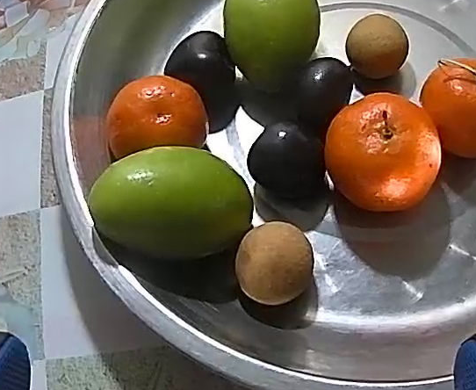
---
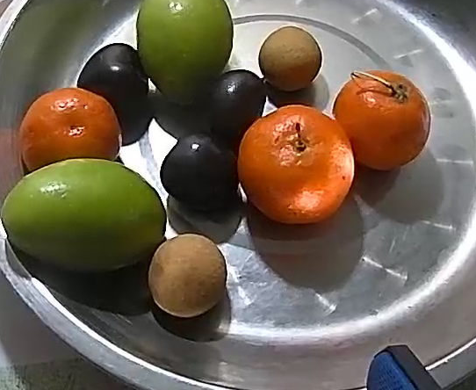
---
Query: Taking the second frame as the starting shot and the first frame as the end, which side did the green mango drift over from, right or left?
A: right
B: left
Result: B
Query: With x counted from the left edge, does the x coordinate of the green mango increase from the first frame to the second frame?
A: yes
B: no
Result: B
